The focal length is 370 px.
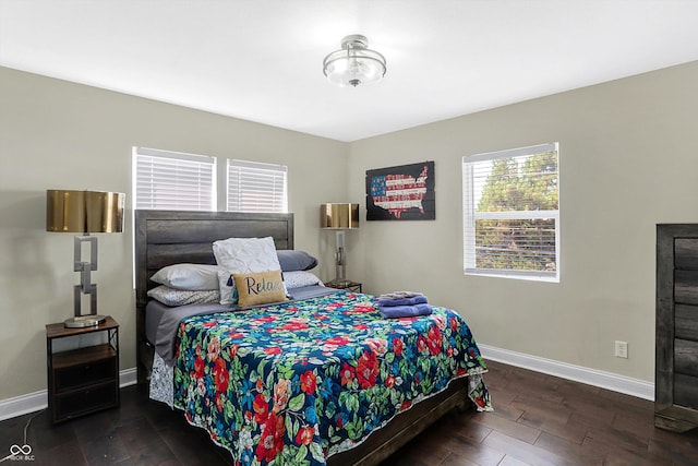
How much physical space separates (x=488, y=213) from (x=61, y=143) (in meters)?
3.61

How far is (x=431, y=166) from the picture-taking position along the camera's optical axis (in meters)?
3.93

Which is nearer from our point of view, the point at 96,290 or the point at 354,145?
the point at 96,290

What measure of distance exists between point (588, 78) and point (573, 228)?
45.6 inches

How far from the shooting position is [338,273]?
4551 millimetres

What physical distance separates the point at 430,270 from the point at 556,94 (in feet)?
6.54

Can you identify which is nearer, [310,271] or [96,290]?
[96,290]

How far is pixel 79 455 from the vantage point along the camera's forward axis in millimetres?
2084

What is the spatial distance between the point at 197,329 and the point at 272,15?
6.03 ft

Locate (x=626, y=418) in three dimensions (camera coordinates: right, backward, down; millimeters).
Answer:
(1825, -2426, 1219)

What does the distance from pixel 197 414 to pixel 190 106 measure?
2.61 m

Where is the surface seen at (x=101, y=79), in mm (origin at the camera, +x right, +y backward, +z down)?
(-1845, -2756, -1148)

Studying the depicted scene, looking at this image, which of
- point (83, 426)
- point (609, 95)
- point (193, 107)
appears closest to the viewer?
point (83, 426)

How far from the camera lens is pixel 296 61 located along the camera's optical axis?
8.20ft

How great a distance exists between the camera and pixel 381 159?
4.44 metres

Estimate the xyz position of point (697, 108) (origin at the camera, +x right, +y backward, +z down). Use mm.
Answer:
(2364, -2504, -844)

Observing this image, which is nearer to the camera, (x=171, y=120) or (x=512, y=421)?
(x=512, y=421)

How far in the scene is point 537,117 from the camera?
126 inches

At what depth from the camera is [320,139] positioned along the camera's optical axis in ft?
14.9

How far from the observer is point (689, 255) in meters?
2.19

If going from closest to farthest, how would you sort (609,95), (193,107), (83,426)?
(83,426) → (609,95) → (193,107)

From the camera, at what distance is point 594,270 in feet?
9.63

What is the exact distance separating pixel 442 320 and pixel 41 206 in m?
2.94
